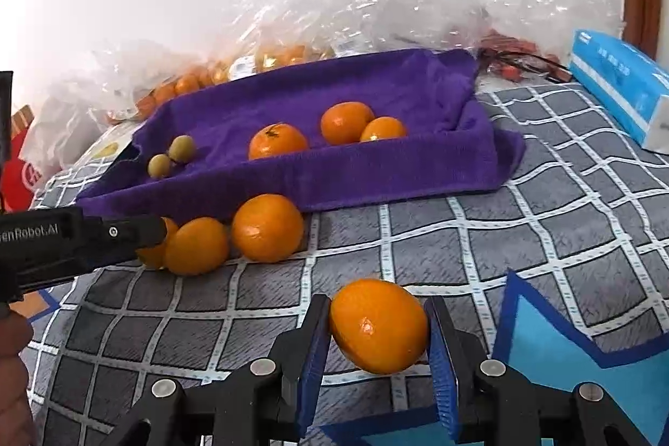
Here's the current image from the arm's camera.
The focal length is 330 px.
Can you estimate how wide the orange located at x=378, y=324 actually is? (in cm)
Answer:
3.1cm wide.
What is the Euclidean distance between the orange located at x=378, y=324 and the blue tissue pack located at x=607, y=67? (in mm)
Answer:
Around 311mm.
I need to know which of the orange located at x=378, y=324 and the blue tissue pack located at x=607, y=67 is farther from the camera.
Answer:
Looks like the blue tissue pack.
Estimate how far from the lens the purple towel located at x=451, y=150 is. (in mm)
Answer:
The camera is 190mm from the purple towel located at x=451, y=150.
